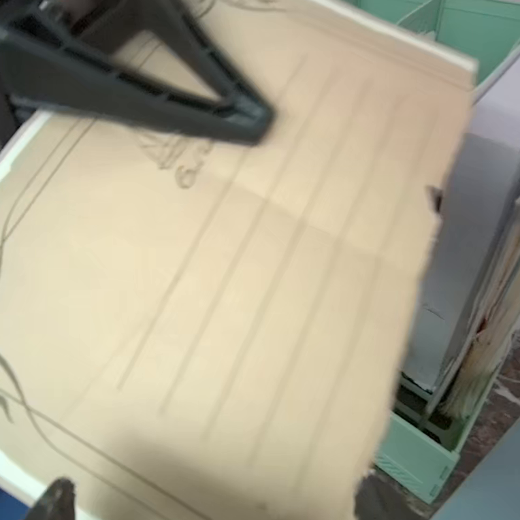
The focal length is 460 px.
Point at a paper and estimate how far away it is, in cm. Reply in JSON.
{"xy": [141, 331], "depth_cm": 12.2}
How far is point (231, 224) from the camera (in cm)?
13.4
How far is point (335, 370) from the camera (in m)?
0.119
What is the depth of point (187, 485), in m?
0.109
